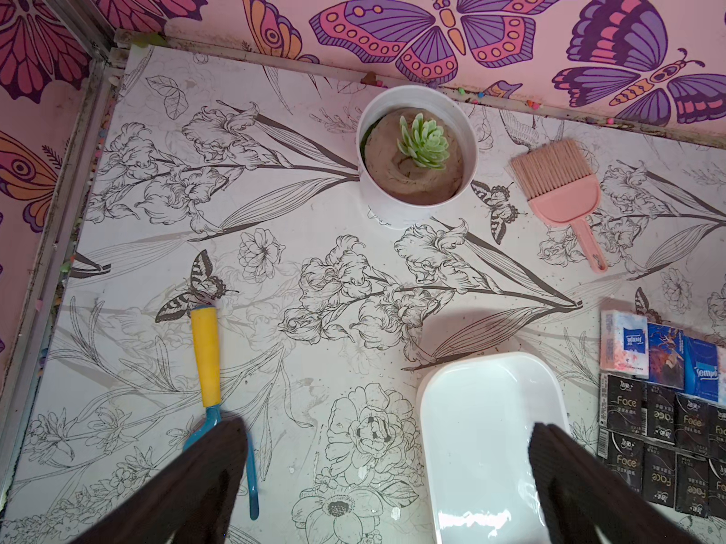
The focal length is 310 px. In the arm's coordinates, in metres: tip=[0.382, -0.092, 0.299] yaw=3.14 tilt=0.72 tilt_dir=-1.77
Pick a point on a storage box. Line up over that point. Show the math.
Storage box: pixel (487, 448)
Going straight down, the gripper lands at: (353, 370)
Error right in the image ~ 0.166 m
Error up in the image ~ -0.091 m
Image right, in the arm's axes = (cos(yaw), sin(yaw)) = (cos(3.14), sin(3.14)) = (-1.000, 0.002)
Image up, in the arm's axes = (-sin(yaw), cos(yaw)) = (-0.002, -1.000)
Move = error right * image right + error up * image up = 0.166 * (-1.000, 0.002) + (-0.091) * (-0.002, -1.000) = (-0.166, 0.091) m
New position = tip + move = (0.382, -0.092) + (-0.166, 0.091) = (0.216, -0.001) m
Distance to move = sqrt((-0.166)**2 + 0.091**2) = 0.189 m
Already lined up (within 0.02 m)? 0.189 >= 0.02, so no
